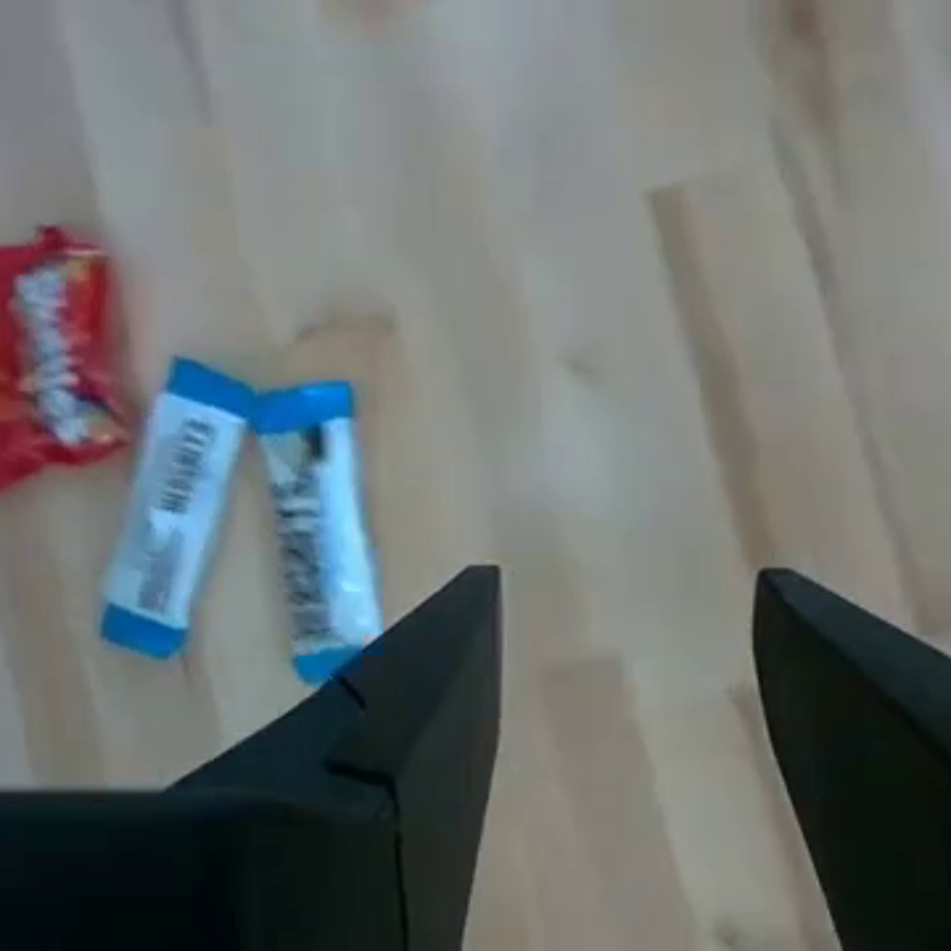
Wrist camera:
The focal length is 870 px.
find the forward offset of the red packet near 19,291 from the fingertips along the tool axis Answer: 7.3 inches.
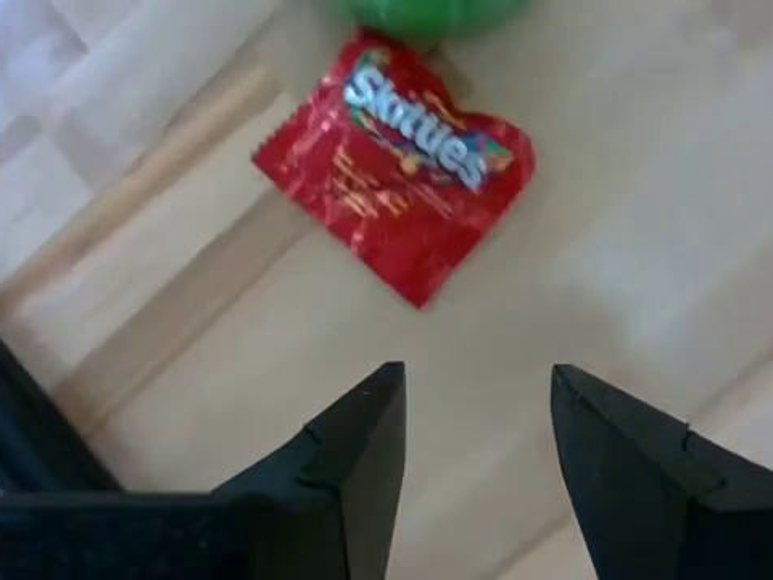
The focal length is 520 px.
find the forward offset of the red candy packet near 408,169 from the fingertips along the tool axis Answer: 3.6 inches.
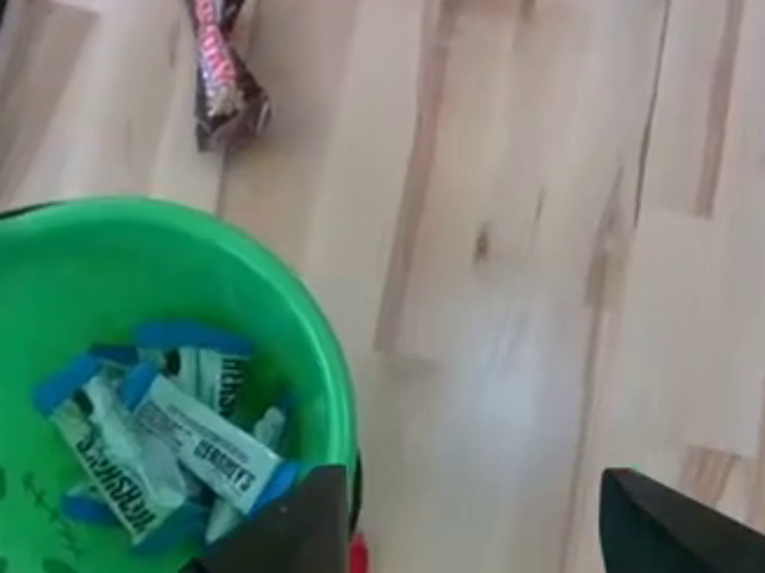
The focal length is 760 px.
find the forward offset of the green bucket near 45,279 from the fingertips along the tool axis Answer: 7.4 inches.
